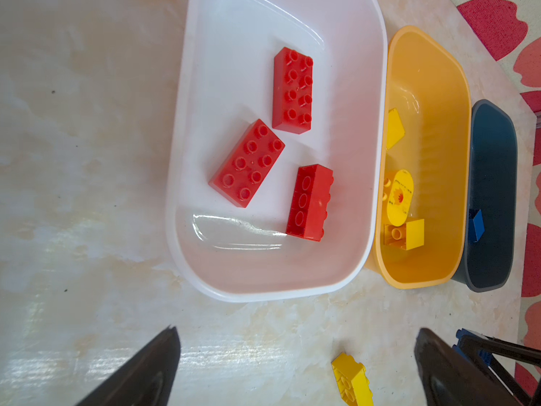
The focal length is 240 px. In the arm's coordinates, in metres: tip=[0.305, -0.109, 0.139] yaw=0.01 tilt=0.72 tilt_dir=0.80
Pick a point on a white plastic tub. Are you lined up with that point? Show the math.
White plastic tub: at (237, 257)
Where the gripper would land if lowered straight down: (239, 293)
Offset right in the picture ≈ 0.019 m
Offset up in the picture ≈ 0.008 m
Picture right, in the arm's axes = (cos(yaw), sin(yaw)) = (cos(0.01), sin(0.01)) = (1.000, 0.010)
Picture up, in the arm's axes = (-sin(yaw), cos(yaw)) = (-0.010, 1.000)
Move = offset right * picture right + offset up * picture up = 0.019 * (1.000, 0.010) + 0.008 * (-0.010, 1.000) = (0.019, 0.008) m
New position = tip + move = (0.305, -0.109) + (0.019, 0.008) = (0.324, -0.101) m
Length of the move = sqrt(0.019^2 + 0.008^2) = 0.021 m
Lined up (within 0.02 m)? 0.021 >= 0.02, so no
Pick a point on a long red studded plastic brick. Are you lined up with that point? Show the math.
Long red studded plastic brick: at (314, 177)
Where the gripper would land if lowered straight down: (239, 293)
Offset right in the picture ≈ 0.081 m
Offset up in the picture ≈ 0.073 m
Picture right, in the arm's axes = (cos(yaw), sin(yaw)) = (cos(0.01), sin(0.01)) = (1.000, 0.010)
Picture up, in the arm's axes = (-sin(yaw), cos(yaw)) = (-0.010, 1.000)
Move = offset right * picture right + offset up * picture up = 0.081 * (1.000, 0.010) + 0.073 * (-0.010, 1.000) = (0.080, 0.074) m
New position = tip + move = (0.305, -0.109) + (0.080, 0.074) = (0.385, -0.035) m
Length of the move = sqrt(0.080^2 + 0.074^2) = 0.109 m
Lined up (within 0.02 m)? 0.109 >= 0.02, so no
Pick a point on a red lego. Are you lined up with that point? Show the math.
Red lego: at (242, 172)
Where the gripper would land if lowered straight down: (239, 293)
Offset right in the picture ≈ 0.018 m
Offset up in the picture ≈ 0.074 m
Picture right, in the arm's axes = (cos(yaw), sin(yaw)) = (cos(0.01), sin(0.01)) = (1.000, 0.010)
Picture up, in the arm's axes = (-sin(yaw), cos(yaw)) = (-0.010, 1.000)
Move = offset right * picture right + offset up * picture up = 0.018 * (1.000, 0.010) + 0.074 * (-0.010, 1.000) = (0.017, 0.074) m
New position = tip + move = (0.305, -0.109) + (0.017, 0.074) = (0.322, -0.035) m
Length of the move = sqrt(0.017^2 + 0.074^2) = 0.076 m
Lined up (within 0.02 m)? 0.076 >= 0.02, so no
